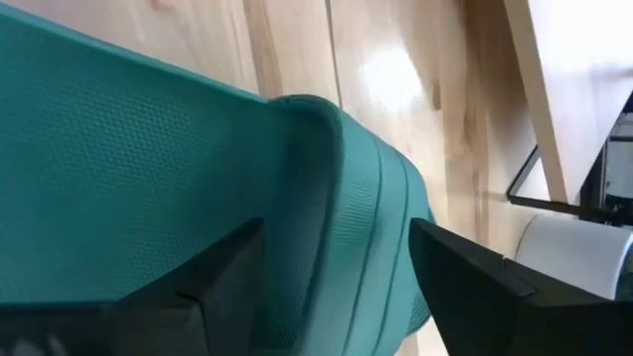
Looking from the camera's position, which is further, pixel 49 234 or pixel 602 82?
pixel 602 82

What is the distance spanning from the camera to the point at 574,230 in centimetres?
29.0

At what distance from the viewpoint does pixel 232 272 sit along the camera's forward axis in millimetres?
75

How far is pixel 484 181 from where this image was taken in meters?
0.258

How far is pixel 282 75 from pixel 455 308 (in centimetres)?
11.5

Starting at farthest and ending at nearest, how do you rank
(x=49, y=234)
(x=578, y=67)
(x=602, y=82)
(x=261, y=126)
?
1. (x=602, y=82)
2. (x=578, y=67)
3. (x=261, y=126)
4. (x=49, y=234)

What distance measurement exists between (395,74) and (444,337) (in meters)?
0.146

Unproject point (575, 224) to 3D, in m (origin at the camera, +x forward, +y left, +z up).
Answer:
(0.297, -0.243, -0.045)

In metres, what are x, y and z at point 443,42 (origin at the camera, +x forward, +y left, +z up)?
(0.210, -0.085, 0.088)

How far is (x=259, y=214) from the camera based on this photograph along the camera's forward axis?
123 mm

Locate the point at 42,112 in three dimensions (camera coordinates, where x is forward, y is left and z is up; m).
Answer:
(0.089, 0.076, 0.018)

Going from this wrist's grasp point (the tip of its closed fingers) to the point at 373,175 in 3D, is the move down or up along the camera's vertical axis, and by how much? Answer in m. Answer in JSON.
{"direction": "up", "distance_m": 0.019}

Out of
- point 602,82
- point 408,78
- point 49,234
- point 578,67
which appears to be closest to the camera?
point 49,234

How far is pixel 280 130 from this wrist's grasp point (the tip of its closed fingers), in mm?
44

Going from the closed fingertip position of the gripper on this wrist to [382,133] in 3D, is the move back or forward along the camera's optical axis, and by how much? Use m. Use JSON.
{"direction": "forward", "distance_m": 0.078}

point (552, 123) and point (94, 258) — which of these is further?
point (552, 123)

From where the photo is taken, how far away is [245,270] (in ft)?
0.272

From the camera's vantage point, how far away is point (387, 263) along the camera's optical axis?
0.110 metres

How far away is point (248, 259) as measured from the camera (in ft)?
0.281

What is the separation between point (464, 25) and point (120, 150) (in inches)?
8.86

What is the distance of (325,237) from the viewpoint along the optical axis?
0.085m

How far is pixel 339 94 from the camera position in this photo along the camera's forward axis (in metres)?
0.167

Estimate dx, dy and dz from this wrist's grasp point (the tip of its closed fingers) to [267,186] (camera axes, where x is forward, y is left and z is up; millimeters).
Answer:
(12, 28, 15)

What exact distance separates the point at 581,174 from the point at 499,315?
0.864 ft

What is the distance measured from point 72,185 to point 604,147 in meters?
0.491

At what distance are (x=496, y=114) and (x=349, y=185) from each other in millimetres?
221
